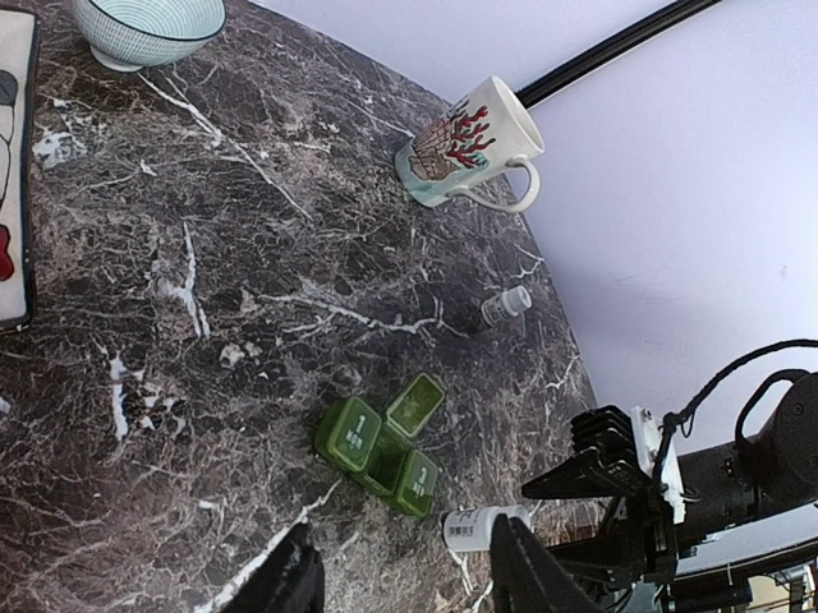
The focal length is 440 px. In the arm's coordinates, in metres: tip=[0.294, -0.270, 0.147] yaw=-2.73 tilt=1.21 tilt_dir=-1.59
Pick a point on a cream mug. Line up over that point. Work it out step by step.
Cream mug: pixel (487, 134)
Where the gripper would land: (188, 539)
Offset right in the image ~ 0.138 m
Offset up in the image ~ 0.339 m
Image right, in the arm's axes = (cos(yaw), sin(yaw)) = (cos(-2.73), sin(-2.73)) = (-0.916, -0.400)
Image up, in the arm's axes = (-sin(yaw), cos(yaw)) = (0.400, -0.916)
Move = offset right * image right + offset up * image up = 0.138 * (-0.916, -0.400) + 0.339 * (0.400, -0.916) = (0.009, -0.366) m
Goal = tip + move = (0.294, -0.270) + (0.009, -0.366) = (0.303, -0.636) m
Length of the move = sqrt(0.009**2 + (-0.366)**2) = 0.366 m
Lined up before moving (within 0.02 m)? 0.366 >= 0.02, so no
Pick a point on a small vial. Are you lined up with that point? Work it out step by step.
Small vial: pixel (506, 305)
Where the gripper would land: (188, 539)
Offset right in the image ~ 0.267 m
Offset up in the image ~ 0.249 m
Image right, in the arm's axes = (cos(yaw), sin(yaw)) = (cos(-2.73), sin(-2.73)) = (-0.916, -0.400)
Image up, in the arm's axes = (-sin(yaw), cos(yaw)) = (0.400, -0.916)
Move = offset right * image right + offset up * image up = 0.267 * (-0.916, -0.400) + 0.249 * (0.400, -0.916) = (-0.145, -0.335) m
Goal = tip + move = (0.294, -0.270) + (-0.145, -0.335) = (0.149, -0.605) m
Length of the move = sqrt((-0.145)**2 + (-0.335)**2) = 0.365 m
Lined up (within 0.02 m)? 0.365 >= 0.02, so no
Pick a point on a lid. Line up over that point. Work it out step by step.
Lid: pixel (413, 408)
Where the gripper would land: (188, 539)
Offset right in the image ~ 0.121 m
Offset up in the image ~ 0.098 m
Image right, in the arm's axes = (cos(yaw), sin(yaw)) = (cos(-2.73), sin(-2.73)) = (-0.916, -0.400)
Image up, in the arm's axes = (-sin(yaw), cos(yaw)) = (0.400, -0.916)
Move = offset right * image right + offset up * image up = 0.121 * (-0.916, -0.400) + 0.098 * (0.400, -0.916) = (-0.072, -0.138) m
Goal = tip + move = (0.294, -0.270) + (-0.072, -0.138) = (0.222, -0.408) m
Length of the move = sqrt((-0.072)**2 + (-0.138)**2) = 0.156 m
Lined up before moving (within 0.02 m)? 0.156 >= 0.02, so no
